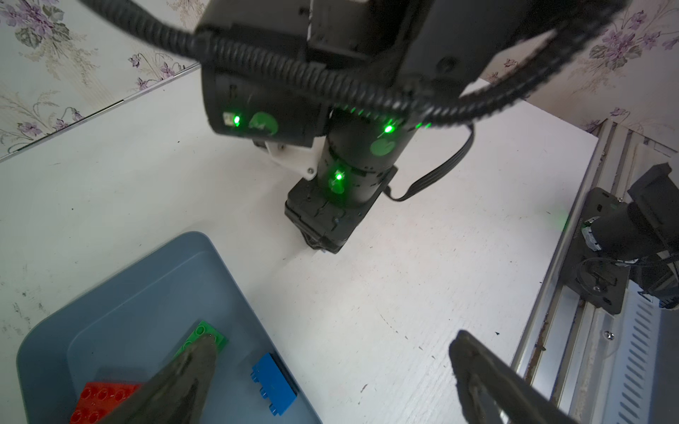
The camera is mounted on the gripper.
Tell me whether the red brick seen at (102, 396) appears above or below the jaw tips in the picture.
In the picture, the red brick seen at (102, 396) is below the jaw tips.
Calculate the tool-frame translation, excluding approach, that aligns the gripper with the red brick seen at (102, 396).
To center the red brick seen at (102, 396) on the tool axis, the gripper moves 22.0 centimetres to the left and 16.1 centimetres down.
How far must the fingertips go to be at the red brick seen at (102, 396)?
It's 27.9 centimetres.
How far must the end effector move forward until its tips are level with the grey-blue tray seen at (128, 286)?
14.7 centimetres in the pointing direction.
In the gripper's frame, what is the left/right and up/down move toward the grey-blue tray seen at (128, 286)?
Shift 24.1 centimetres to the left and 11.3 centimetres down.
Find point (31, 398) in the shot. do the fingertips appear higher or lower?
In the shot, the fingertips appear higher than point (31, 398).
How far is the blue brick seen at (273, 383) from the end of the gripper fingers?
I estimate 17.7 centimetres.
